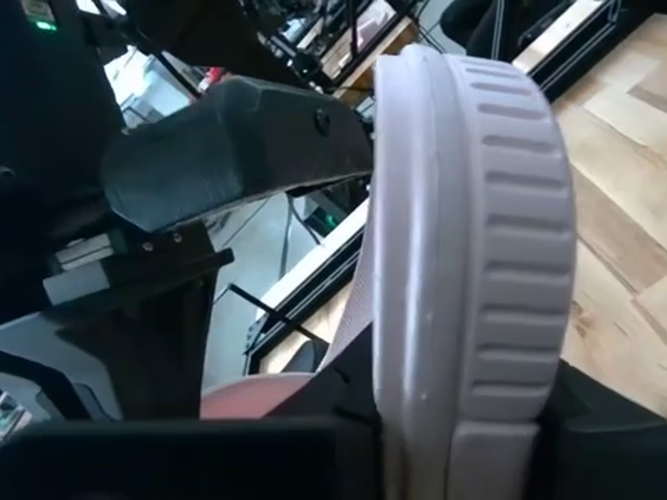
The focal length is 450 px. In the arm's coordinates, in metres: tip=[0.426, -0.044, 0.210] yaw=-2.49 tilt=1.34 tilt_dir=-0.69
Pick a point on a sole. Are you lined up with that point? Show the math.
Sole: pixel (462, 404)
Where the gripper would land if lowered vertically: below the picture
Offset right in the picture ≈ 0.019 m
Offset up in the picture ≈ -0.038 m (measured in the arm's xy plane; from this camera angle, the point appears above the landing spot)
Picture right, in the arm's axes = (cos(yaw), sin(yaw)) = (cos(-2.49), sin(-2.49)) = (-0.795, -0.606)
Picture up, in the arm's axes = (-sin(yaw), cos(yaw)) = (0.606, -0.795)
Move = offset right · picture right + offset up · picture up = 0.019 · (-0.795, -0.606) + (-0.038) · (0.606, -0.795) = (-0.038, 0.019) m
Target = tip + move = (0.426, -0.044) + (-0.038, 0.019) = (0.388, -0.025) m
Distance to move = √((-0.038)² + 0.019²) = 0.042 m
Lined up (within 0.02 m)? 0.042 ≥ 0.02, so no
